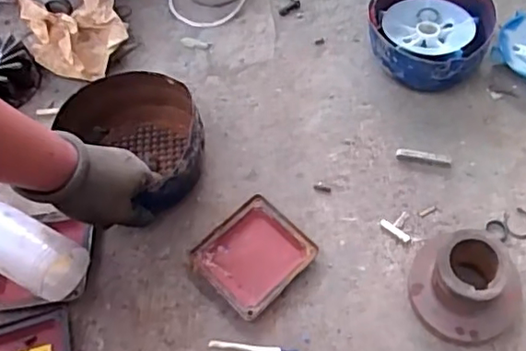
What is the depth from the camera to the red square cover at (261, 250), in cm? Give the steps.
Opposite edges: (288, 219), (216, 293)
True span parallel to the image plane ≈ 12.0 cm
Apparent span = √((288 − 216)² + (293 − 219)²) = 103 px
Focal length ≈ 580 px
Depth = focal length × true span ÷ apparent span = 580 × 12.0 ÷ 103 = 67.6 cm
